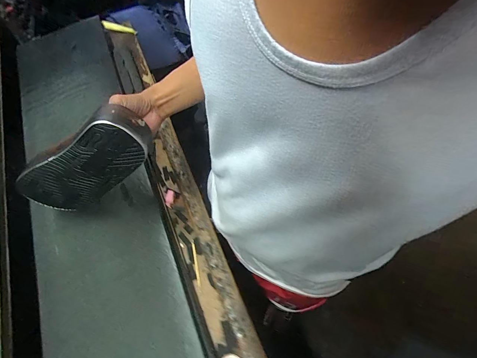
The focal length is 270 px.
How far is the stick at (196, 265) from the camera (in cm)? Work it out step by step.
Edges: (193, 242), (198, 283)
Actual span ≈ 8.3 cm
Span in pixels = √((198 - 193)² + (283 - 242)²) = 41 px
Depth = focal length · actual span / span in pixels = 270 · 8.3 / 41 = 54.7 cm
